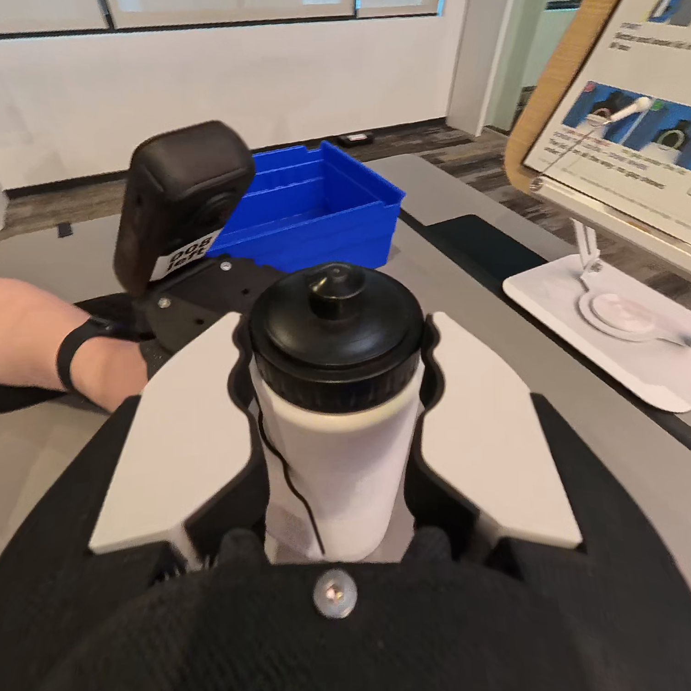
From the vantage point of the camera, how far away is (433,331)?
118 millimetres

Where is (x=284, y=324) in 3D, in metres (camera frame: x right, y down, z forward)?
(-0.021, -0.008, 0.127)

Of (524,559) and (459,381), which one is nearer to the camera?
(524,559)

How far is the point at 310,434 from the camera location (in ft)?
0.44

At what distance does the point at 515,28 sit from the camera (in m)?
2.80

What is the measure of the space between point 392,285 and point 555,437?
0.255 ft

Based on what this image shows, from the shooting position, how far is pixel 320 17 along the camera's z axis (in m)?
2.43

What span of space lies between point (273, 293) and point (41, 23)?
286.2 cm

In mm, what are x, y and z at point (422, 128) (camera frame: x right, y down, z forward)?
(676, -1930, 3224)

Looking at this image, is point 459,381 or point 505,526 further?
point 459,381

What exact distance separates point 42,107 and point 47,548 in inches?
115.76

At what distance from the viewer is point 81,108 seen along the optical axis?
2114 millimetres

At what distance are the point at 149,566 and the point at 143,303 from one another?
157mm

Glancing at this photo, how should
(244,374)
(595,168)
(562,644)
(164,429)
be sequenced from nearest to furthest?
(562,644), (164,429), (244,374), (595,168)

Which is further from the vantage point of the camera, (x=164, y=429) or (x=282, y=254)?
(x=282, y=254)

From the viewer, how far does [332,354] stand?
0.12m

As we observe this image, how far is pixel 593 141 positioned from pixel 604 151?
15mm

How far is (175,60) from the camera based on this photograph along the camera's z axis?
217.1cm

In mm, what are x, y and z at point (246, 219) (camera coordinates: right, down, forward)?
(-152, -195, 558)

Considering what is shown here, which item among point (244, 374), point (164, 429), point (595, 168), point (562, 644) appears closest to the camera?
point (562, 644)

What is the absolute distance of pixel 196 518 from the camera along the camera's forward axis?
0.06 meters

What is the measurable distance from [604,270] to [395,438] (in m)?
0.48

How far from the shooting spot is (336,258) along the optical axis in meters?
0.45
